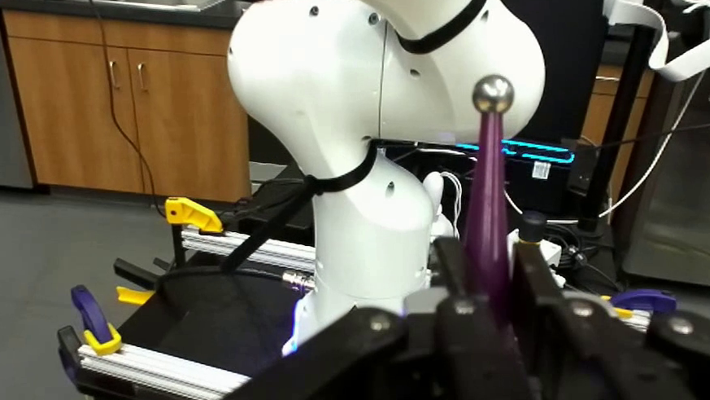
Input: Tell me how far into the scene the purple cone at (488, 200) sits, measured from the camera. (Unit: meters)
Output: Around 0.158 meters
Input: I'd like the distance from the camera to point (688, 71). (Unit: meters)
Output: Around 0.750 meters
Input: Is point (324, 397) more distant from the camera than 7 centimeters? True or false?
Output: True
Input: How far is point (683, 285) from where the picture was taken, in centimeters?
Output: Around 234.2 centimeters
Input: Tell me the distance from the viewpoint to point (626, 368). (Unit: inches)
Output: Around 3.8 inches
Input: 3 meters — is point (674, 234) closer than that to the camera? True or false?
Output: True
